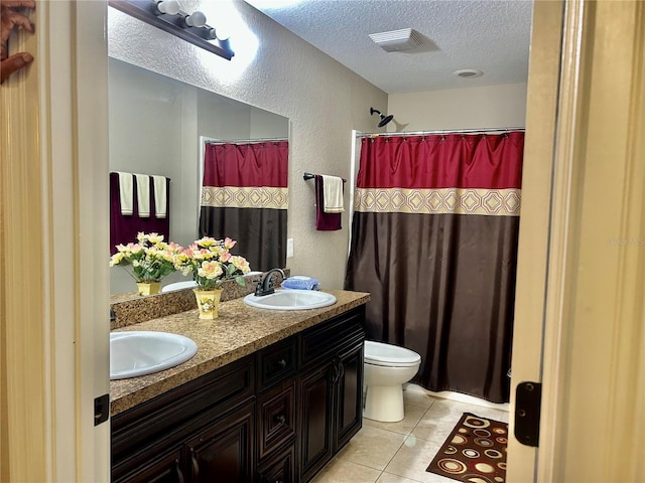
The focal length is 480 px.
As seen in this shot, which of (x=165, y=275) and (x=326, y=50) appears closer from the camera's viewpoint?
(x=165, y=275)

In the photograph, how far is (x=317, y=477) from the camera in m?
2.42

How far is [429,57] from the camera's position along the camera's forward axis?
3.14 meters

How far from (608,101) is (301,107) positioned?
96.0 inches

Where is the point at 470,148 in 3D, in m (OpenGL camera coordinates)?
(1.02, 0.65, -3.31)

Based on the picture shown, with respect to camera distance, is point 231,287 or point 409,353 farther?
point 409,353

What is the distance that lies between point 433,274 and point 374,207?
67 centimetres

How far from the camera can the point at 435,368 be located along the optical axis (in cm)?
349

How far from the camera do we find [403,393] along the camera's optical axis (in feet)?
11.7

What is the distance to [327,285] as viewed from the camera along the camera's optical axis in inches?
135

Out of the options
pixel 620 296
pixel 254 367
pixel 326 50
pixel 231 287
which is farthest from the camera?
pixel 326 50

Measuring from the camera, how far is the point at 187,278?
2182 millimetres

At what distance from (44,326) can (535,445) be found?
85 cm

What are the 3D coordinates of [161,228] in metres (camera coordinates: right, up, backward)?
(-0.70, 0.05, -2.07)

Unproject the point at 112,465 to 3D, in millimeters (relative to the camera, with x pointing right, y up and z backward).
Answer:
(-534, -570, -1212)

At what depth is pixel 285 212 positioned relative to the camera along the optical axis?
280 cm

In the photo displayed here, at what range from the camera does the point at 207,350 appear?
62.4 inches

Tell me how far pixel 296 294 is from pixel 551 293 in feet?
6.60

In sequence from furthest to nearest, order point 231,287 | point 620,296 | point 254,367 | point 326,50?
point 326,50, point 231,287, point 254,367, point 620,296

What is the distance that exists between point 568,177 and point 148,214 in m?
1.71

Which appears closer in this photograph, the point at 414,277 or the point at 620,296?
the point at 620,296

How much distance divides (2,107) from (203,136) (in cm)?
143

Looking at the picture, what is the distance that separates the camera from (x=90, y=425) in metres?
0.94
